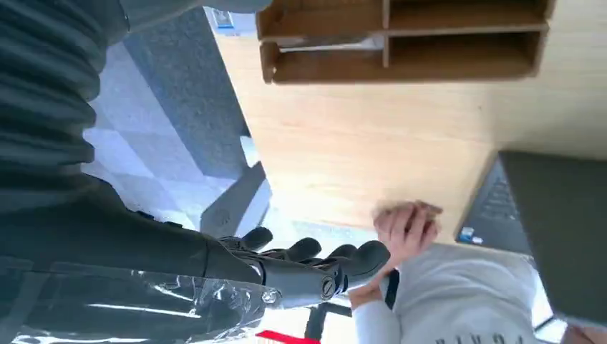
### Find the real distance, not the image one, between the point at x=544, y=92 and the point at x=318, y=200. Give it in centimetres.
approx. 41.6 cm

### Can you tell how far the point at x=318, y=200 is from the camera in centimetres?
approx. 64.7 cm

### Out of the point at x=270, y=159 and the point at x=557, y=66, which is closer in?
the point at x=557, y=66

